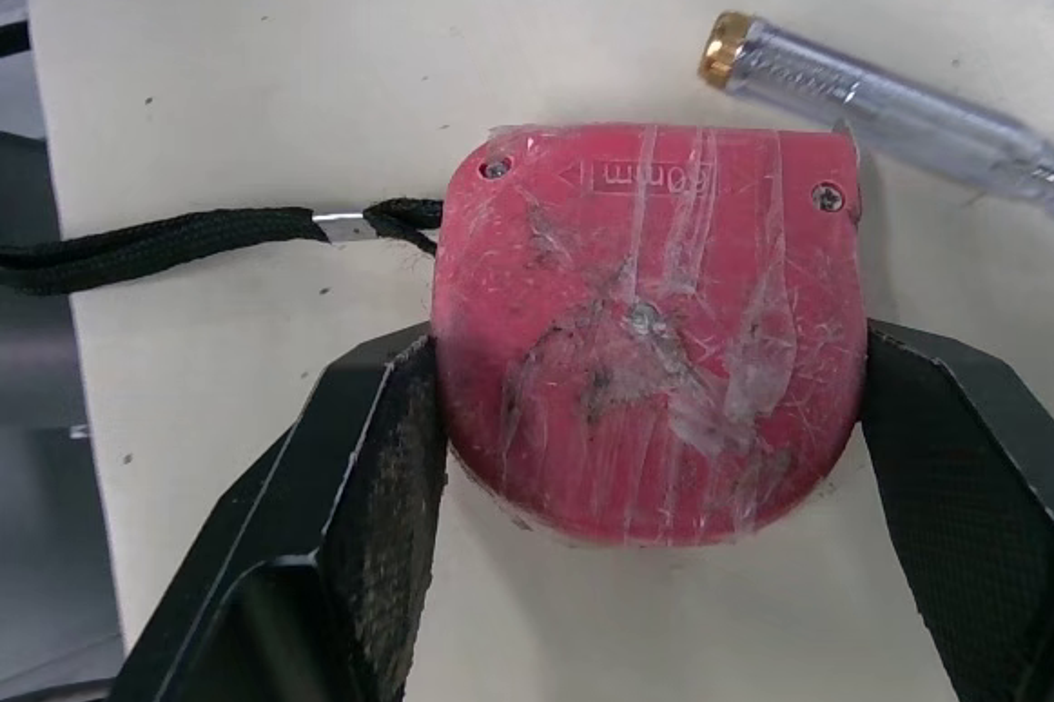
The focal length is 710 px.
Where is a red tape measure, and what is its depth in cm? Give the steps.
Pixel: (644, 381)
Endpoints: (434, 334), (864, 334)
Apparent span = 864 - 434 = 430 px
Real span ≈ 5.5 cm
Depth = focal length * real span / apparent span = 710 * 5.5 / 430 = 9.1 cm
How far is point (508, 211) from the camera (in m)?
0.094
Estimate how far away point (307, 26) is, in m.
0.132
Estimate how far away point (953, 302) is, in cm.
11.1
